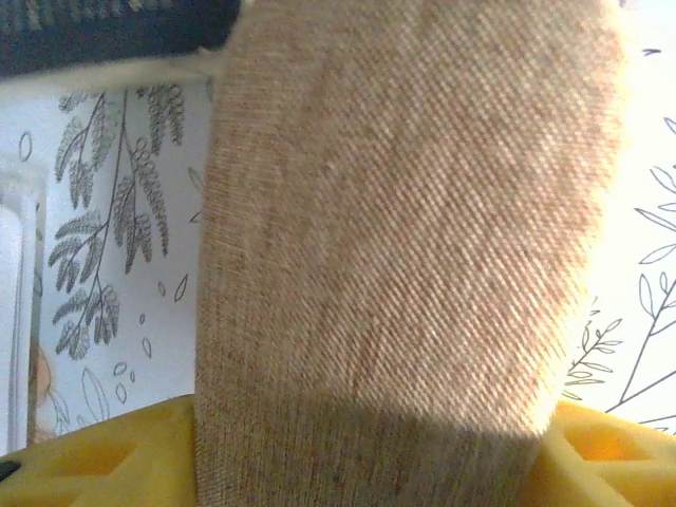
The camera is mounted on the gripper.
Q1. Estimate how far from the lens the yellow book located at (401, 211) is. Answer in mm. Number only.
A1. 56

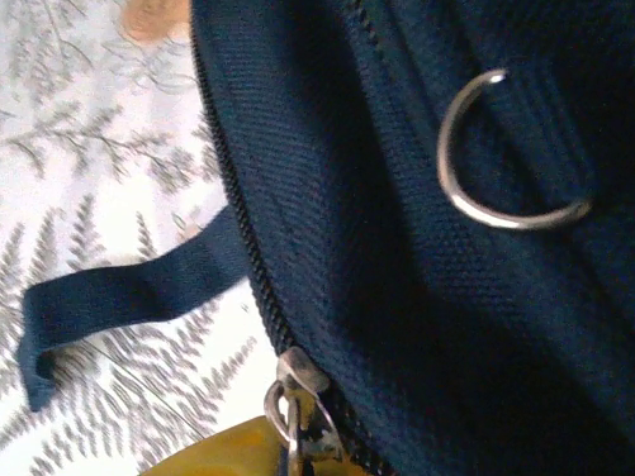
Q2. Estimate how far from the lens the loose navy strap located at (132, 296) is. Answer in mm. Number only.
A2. 157

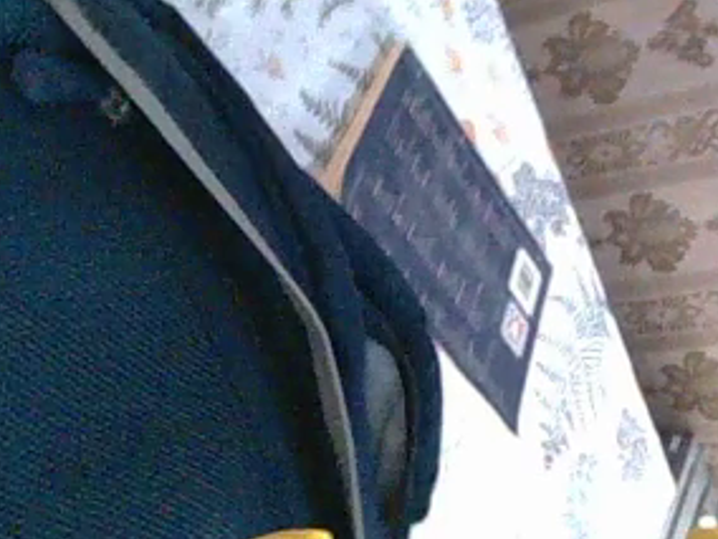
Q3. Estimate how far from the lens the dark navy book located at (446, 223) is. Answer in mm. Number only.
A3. 521

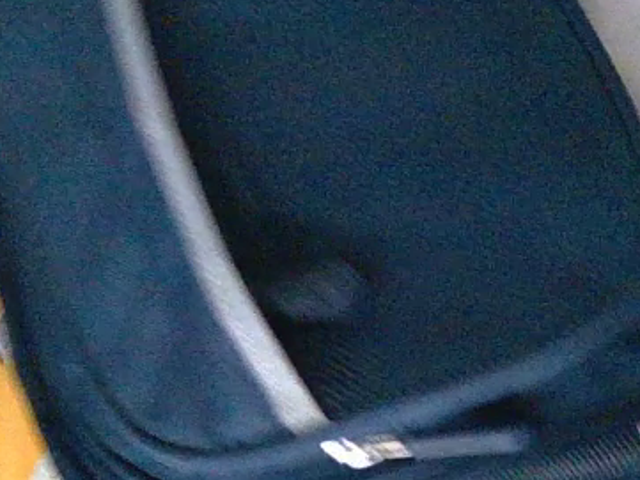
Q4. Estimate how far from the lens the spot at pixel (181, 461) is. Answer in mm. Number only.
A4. 190

